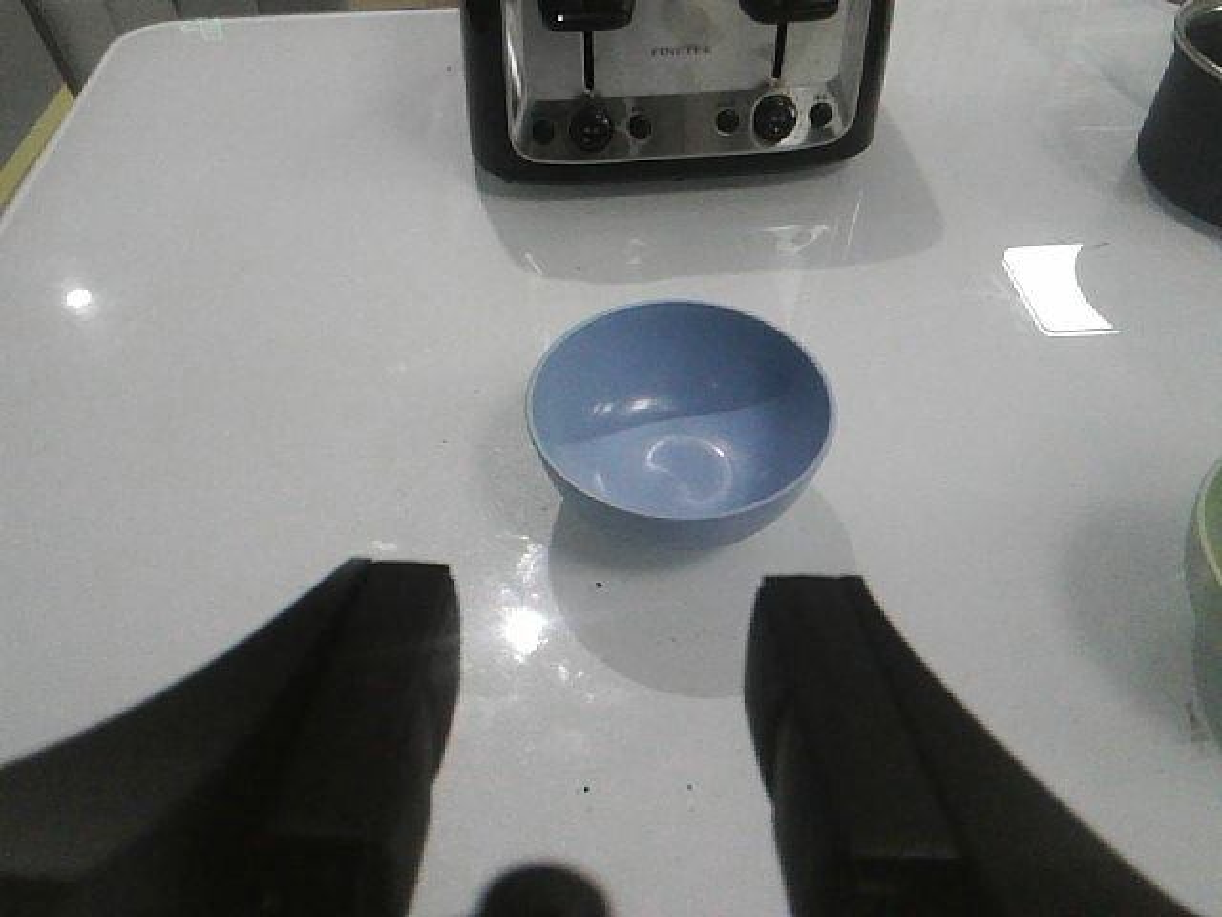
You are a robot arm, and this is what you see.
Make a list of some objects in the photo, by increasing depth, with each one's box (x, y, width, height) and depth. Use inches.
- blue bowl: [527, 302, 305, 246]; 18.1 in
- black silver toaster: [462, 0, 432, 181]; 22.5 in

